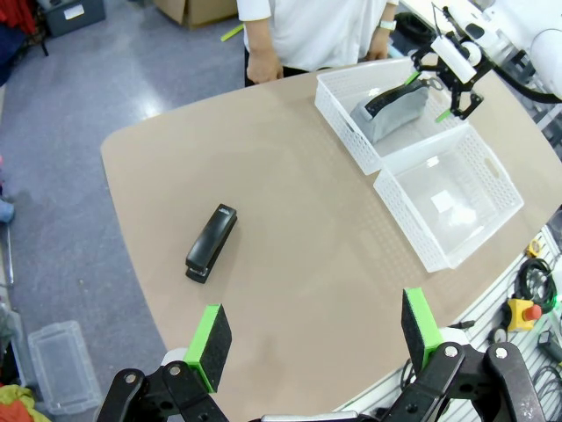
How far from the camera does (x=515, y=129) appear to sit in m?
0.756

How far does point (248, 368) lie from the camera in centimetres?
42.2

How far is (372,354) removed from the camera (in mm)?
455

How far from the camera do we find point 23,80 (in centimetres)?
167.0

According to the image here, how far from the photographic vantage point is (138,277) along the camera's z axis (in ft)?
1.470

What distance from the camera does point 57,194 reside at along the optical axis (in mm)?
1396

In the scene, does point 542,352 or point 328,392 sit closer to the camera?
point 328,392

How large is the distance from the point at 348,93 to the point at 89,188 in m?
1.400

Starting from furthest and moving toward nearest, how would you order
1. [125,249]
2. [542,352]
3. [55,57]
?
[55,57]
[125,249]
[542,352]

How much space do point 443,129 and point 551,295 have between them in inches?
23.03

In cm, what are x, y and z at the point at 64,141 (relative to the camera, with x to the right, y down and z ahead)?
(-127.8, -43.9, 152.4)

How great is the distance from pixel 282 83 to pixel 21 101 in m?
2.139

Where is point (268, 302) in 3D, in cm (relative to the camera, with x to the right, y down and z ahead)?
(-2.2, 13.0, 46.6)

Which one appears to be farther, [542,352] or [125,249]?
[125,249]

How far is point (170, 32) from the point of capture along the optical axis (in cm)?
200.7

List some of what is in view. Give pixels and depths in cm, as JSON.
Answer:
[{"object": "stapler", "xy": [211, 243], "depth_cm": 43.4}]

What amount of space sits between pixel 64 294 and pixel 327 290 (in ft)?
4.361

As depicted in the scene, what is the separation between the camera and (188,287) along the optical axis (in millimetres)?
456
